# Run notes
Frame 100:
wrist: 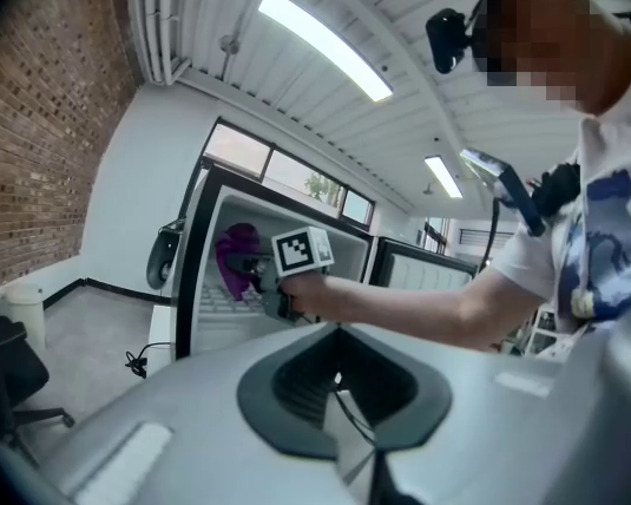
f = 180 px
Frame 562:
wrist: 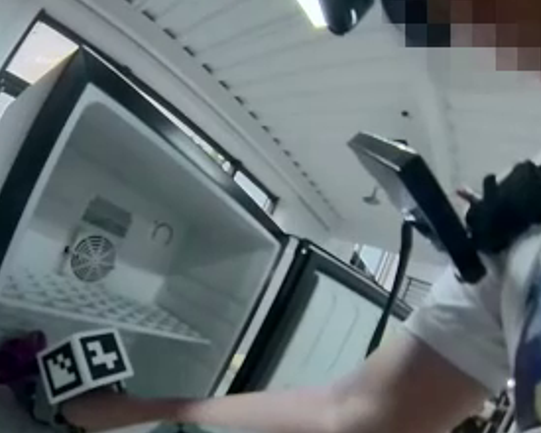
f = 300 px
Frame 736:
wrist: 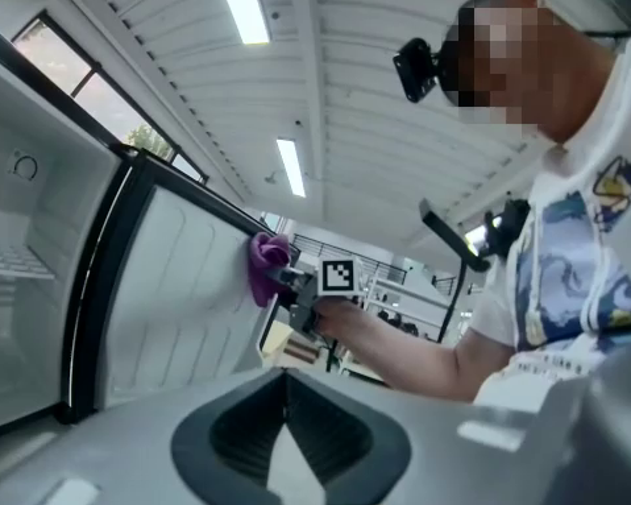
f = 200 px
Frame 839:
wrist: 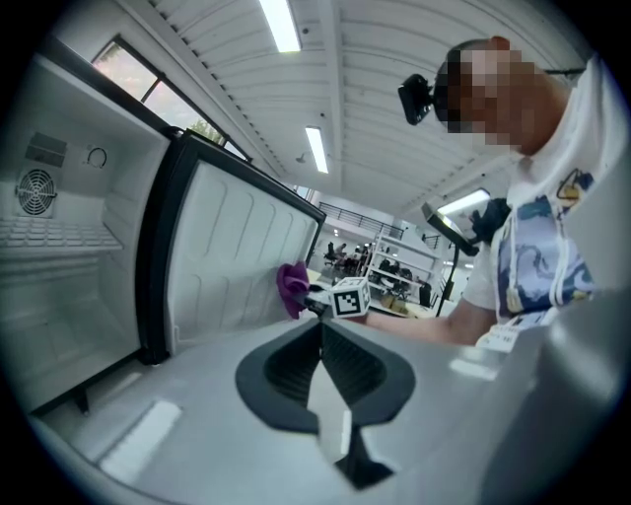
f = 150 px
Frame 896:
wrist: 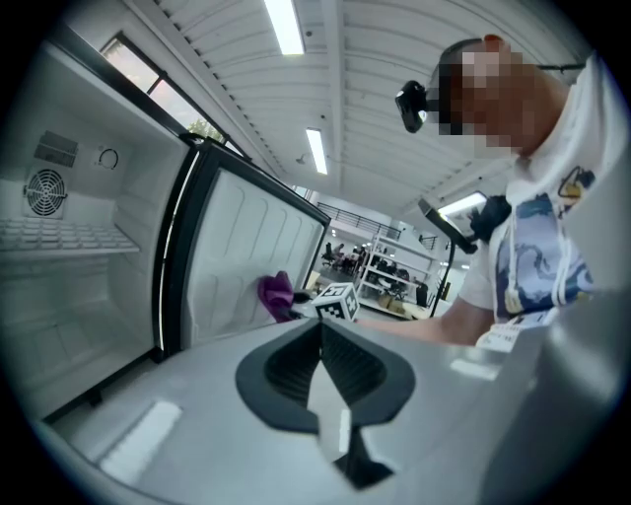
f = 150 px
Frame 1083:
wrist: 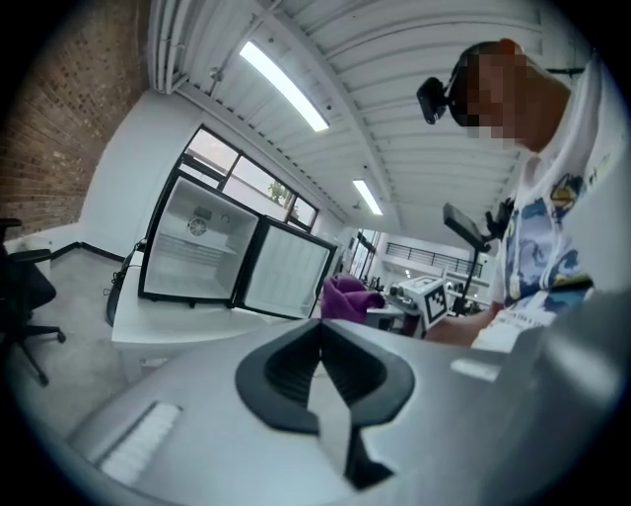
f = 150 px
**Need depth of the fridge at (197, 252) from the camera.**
The fridge at (197, 252) lies at roughly 60.5 centimetres from the camera.

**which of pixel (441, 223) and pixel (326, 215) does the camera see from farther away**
As for pixel (441, 223) and pixel (326, 215), the farther away is pixel (326, 215).

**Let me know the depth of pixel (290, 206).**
Pixel (290, 206) lies at roughly 354.8 centimetres from the camera.

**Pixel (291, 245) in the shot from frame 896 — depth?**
Pixel (291, 245) in the shot from frame 896 has a depth from the camera of 38.9 centimetres.

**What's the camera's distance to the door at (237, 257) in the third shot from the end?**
From the lens, the door at (237, 257) in the third shot from the end is about 27.1 centimetres away.

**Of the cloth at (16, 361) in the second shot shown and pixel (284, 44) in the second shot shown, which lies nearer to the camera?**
Looking at the cloth at (16, 361) in the second shot shown and pixel (284, 44) in the second shot shown, what sits nearer the lens is the cloth at (16, 361) in the second shot shown.

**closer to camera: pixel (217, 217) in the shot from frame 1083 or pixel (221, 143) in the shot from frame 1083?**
From the camera's viewpoint, the closer of pixel (217, 217) in the shot from frame 1083 and pixel (221, 143) in the shot from frame 1083 is pixel (217, 217) in the shot from frame 1083.

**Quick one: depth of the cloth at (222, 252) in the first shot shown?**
Relative to the camera, the cloth at (222, 252) in the first shot shown sits at a depth of 33.6 centimetres.

